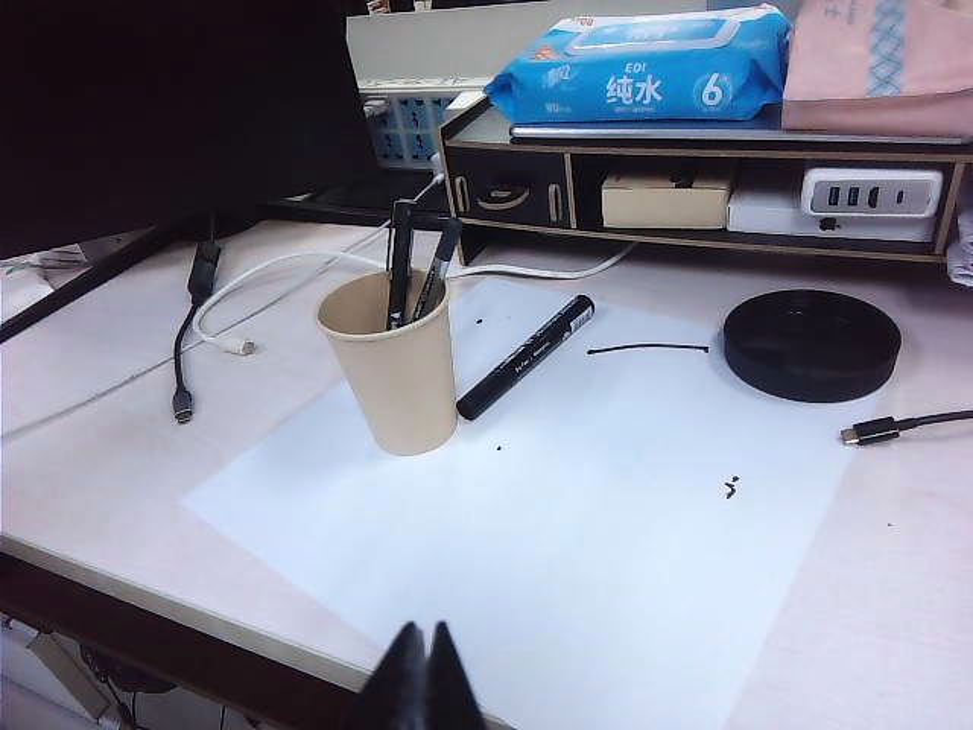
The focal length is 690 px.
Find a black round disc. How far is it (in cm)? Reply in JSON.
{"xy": [809, 345], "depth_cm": 43.4}
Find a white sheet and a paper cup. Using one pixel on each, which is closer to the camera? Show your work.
White sheet: at (610, 593), depth ≈ 31.6 cm
Paper cup: at (397, 368), depth ≈ 36.8 cm
Depths: 31.6 < 36.8
Closer to the camera: white sheet
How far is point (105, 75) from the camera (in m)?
0.57
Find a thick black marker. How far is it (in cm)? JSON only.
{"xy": [563, 326], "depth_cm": 48.0}
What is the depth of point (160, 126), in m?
0.60
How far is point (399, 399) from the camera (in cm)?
38.3
